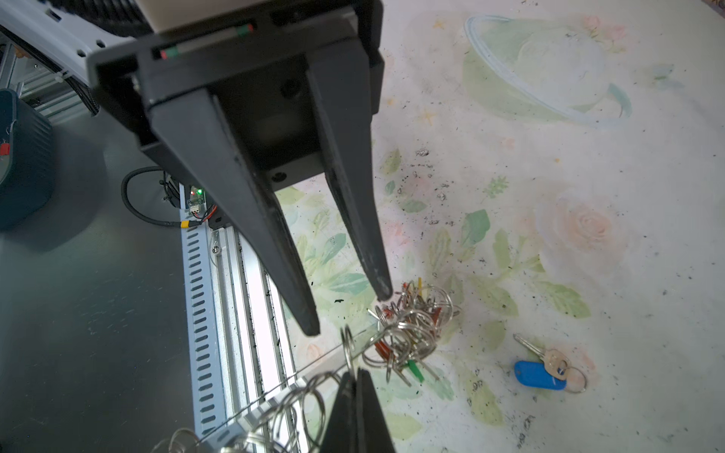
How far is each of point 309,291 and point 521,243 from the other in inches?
11.92

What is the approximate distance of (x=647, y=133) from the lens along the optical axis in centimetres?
32.1

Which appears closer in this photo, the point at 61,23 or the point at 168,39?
the point at 168,39

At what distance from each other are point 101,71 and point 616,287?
1.389 ft

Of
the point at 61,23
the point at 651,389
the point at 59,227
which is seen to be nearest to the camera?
the point at 61,23

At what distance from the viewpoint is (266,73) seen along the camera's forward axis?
84 mm

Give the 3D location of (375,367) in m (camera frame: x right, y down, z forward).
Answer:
(0.023, 0.132, 0.282)

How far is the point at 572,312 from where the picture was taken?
0.273 m

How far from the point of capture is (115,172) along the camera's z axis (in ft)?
1.466

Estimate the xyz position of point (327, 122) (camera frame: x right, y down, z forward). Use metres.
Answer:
(-0.009, -0.036, 0.084)

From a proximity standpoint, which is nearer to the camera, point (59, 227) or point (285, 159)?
point (285, 159)

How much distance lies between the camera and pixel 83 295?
1.238 feet

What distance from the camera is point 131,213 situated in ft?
1.356

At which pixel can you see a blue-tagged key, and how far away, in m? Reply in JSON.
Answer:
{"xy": [537, 376], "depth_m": 0.254}

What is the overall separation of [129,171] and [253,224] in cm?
52.3

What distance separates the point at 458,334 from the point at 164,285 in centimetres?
39.8

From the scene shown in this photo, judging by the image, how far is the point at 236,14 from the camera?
0.085 metres

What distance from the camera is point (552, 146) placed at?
33.5cm
